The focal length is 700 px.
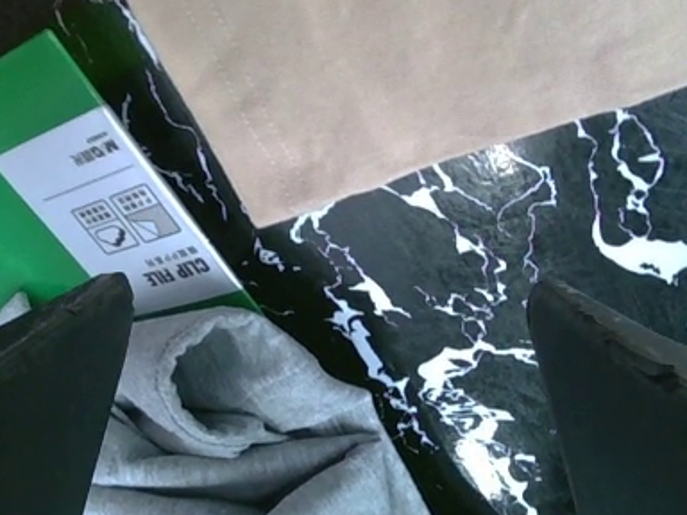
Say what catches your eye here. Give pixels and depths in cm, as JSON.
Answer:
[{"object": "crumpled grey t-shirt", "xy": [247, 487], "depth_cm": 24.6}]

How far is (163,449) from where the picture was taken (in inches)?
9.71

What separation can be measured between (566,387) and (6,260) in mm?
196

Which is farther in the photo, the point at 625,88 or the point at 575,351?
the point at 625,88

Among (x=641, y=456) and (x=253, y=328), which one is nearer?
(x=641, y=456)

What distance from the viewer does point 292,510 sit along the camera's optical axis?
0.749 feet

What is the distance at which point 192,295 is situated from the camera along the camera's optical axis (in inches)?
8.99

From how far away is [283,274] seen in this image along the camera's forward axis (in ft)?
0.772

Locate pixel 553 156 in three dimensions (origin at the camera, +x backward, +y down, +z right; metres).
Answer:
(-0.191, -0.028, 0.058)

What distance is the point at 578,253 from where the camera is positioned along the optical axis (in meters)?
0.211

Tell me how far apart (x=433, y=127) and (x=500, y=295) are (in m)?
0.065

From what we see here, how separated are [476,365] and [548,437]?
0.149 feet

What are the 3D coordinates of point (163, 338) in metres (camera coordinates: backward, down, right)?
(-0.211, 0.024, -0.054)

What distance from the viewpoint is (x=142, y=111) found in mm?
204

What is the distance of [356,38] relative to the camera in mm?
178

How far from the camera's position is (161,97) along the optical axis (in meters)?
0.200

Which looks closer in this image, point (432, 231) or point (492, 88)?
point (492, 88)
